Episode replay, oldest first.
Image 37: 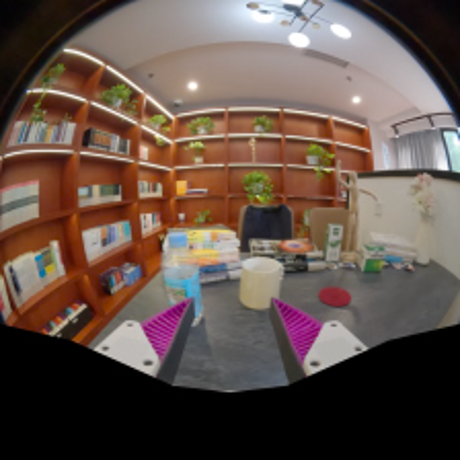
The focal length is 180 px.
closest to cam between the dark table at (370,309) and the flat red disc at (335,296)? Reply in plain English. Checking the dark table at (370,309) against the flat red disc at (335,296), the one with less depth is the dark table.
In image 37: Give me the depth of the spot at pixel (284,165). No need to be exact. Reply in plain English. The depth of the spot at pixel (284,165) is 2268 millimeters.
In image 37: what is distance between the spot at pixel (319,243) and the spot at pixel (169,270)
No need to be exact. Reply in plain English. Going straight from the spot at pixel (319,243) to the spot at pixel (169,270) covers 1083 millimeters.
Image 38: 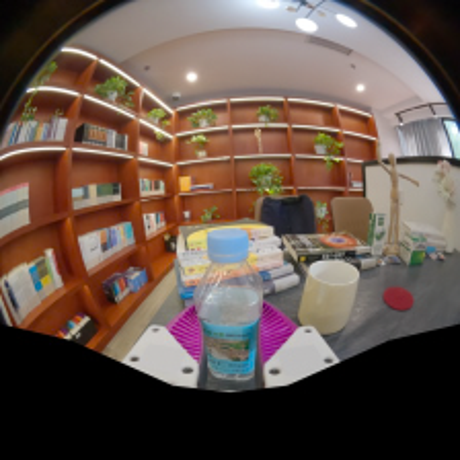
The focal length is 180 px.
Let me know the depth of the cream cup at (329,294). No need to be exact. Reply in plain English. The estimated depth of the cream cup at (329,294) from the camera is 182 millimeters.
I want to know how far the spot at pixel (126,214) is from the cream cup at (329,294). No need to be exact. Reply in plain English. The actual distance between the spot at pixel (126,214) and the cream cup at (329,294) is close to 1875 millimeters.
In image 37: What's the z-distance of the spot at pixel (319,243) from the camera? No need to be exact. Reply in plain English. Along the camera's viewing axis, the spot at pixel (319,243) is 1097 millimeters out.
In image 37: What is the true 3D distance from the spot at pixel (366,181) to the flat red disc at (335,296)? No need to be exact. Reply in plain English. The spot at pixel (366,181) and the flat red disc at (335,296) sit about 1138 millimeters from each other.
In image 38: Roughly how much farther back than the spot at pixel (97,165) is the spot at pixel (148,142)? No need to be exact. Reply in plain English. Relative to the camera, the spot at pixel (148,142) is deeper than the spot at pixel (97,165) by 821 millimeters.
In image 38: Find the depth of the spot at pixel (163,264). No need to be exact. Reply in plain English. From where the picture was taken, the spot at pixel (163,264) is about 2180 millimeters away.
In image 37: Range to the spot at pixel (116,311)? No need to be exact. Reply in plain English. The distance between the lens and the spot at pixel (116,311) is 1200 millimeters.
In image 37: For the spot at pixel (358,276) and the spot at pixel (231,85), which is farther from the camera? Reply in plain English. Depth comparison of the spot at pixel (358,276) and the spot at pixel (231,85): the farther is the spot at pixel (231,85).
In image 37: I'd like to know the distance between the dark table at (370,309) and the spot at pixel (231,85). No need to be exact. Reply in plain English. The distance from the dark table at (370,309) to the spot at pixel (231,85) is 2536 millimeters.
